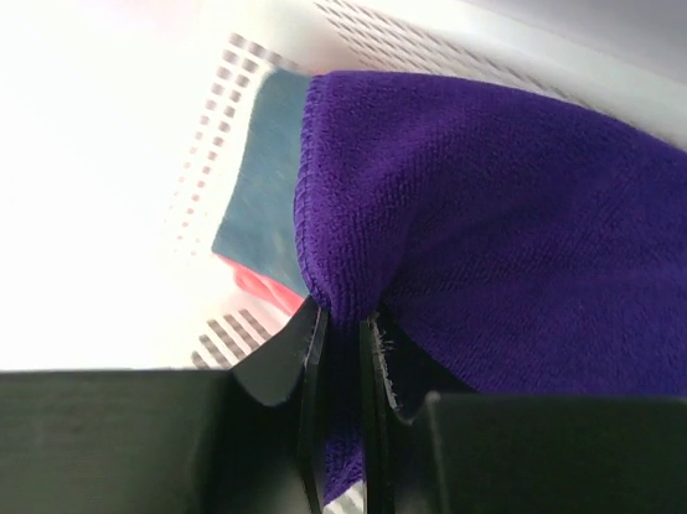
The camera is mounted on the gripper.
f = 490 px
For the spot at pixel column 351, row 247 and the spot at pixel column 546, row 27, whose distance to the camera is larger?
The spot at pixel column 546, row 27 is the more distant one.

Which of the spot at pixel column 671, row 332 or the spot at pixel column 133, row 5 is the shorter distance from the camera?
The spot at pixel column 671, row 332 is nearer.

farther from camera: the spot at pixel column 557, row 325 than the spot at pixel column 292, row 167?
No.

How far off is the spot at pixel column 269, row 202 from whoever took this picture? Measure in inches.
Depth: 12.2 inches.

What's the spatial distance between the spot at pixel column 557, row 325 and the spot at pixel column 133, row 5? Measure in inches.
10.6 inches or so.

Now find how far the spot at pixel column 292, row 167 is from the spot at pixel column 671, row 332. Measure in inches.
Around 8.4 inches, point to point.

